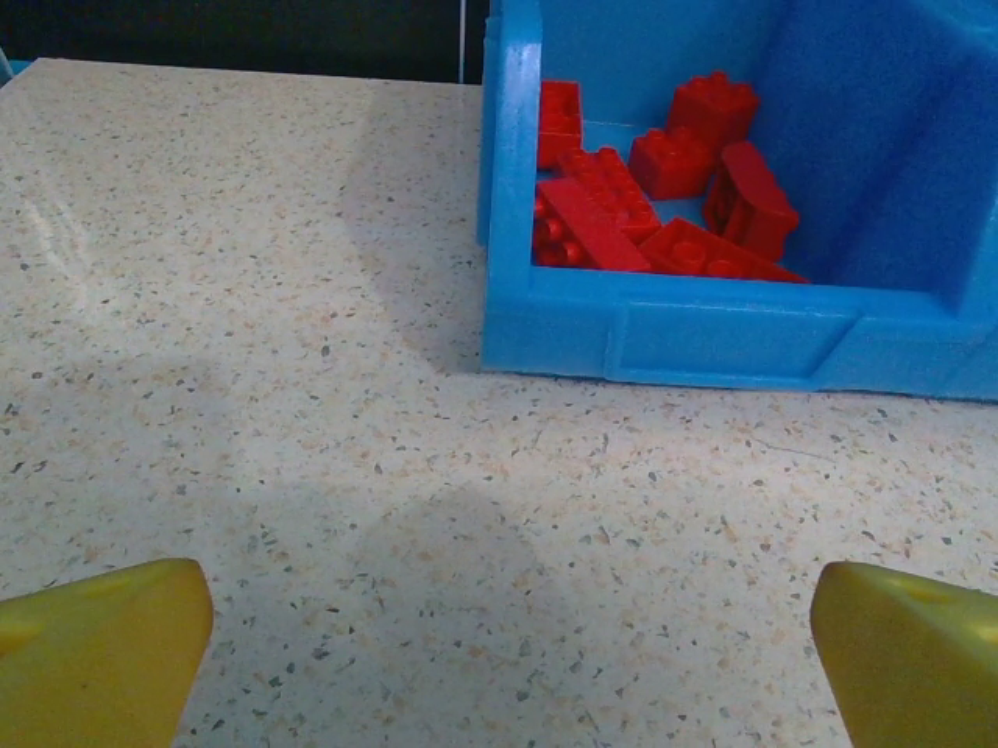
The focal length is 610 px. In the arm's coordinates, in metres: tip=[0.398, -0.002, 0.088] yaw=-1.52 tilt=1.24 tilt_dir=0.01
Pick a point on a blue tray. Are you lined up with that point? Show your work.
Blue tray: at (875, 131)
Where the gripper would land if lowered vertically: (478, 728)
Gap right in the picture ≈ 0.136 m
Gap up in the picture ≈ 0.180 m
Picture right, in the arm's axes = (cos(yaw), sin(yaw)) = (cos(-1.52), sin(-1.52)) = (0.051, -0.999)
Picture up, in the arm's axes = (-sin(yaw), cos(yaw)) = (0.999, 0.051)
Move = gap right * picture right + gap up * picture up = 0.136 * (0.051, -0.999) + 0.180 * (0.999, 0.051) = (0.187, -0.127) m
Target = tip + move = (0.398, -0.002) + (0.187, -0.127) = (0.585, -0.129) m
Length of the move = sqrt(0.187^2 + (-0.127)^2) = 0.226 m
Lined up (within 0.02 m)? 0.226 >= 0.02, so no
